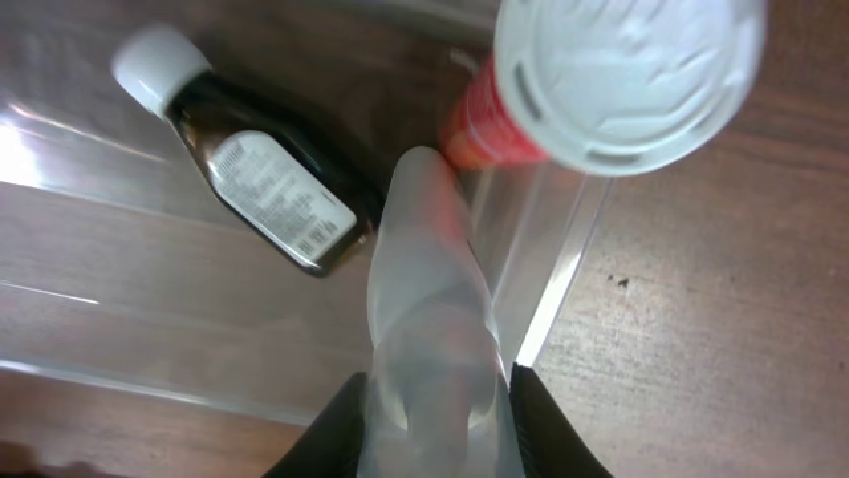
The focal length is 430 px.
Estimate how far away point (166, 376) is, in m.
0.263
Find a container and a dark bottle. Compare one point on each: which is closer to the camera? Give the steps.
Container: at (614, 81), depth ≈ 6.2 cm
Dark bottle: at (281, 177), depth ≈ 16.7 cm
Comparison: 6.2 < 16.7
Closer: container
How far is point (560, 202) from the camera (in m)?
0.208
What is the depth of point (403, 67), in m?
0.185
